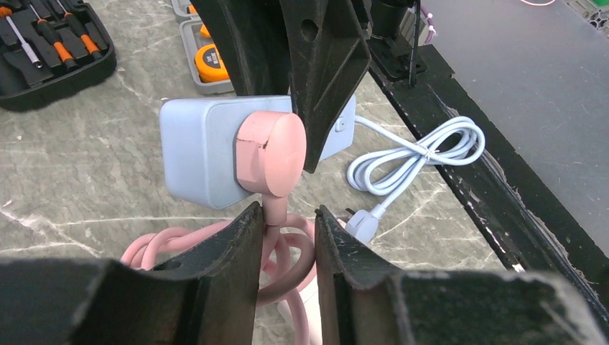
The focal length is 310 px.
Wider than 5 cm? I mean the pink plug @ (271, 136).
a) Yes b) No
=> b
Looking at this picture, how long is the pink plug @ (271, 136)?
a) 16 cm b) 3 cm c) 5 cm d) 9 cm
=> c
